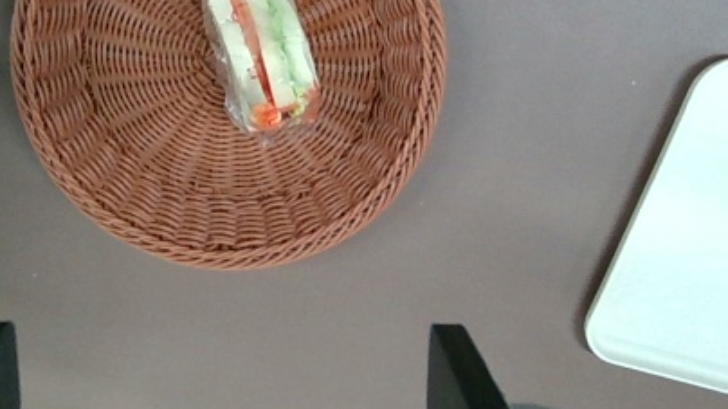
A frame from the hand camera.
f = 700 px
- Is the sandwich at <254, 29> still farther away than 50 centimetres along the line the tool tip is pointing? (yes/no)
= no
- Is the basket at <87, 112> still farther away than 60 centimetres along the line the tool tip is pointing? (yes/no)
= no
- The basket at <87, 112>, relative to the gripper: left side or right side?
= left
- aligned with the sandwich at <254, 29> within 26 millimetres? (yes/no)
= no
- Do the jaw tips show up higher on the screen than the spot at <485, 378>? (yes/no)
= yes
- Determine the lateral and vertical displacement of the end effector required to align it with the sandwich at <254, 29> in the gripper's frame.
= left: 0.2 centimetres, then up: 5.7 centimetres
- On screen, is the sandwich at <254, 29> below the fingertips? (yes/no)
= no
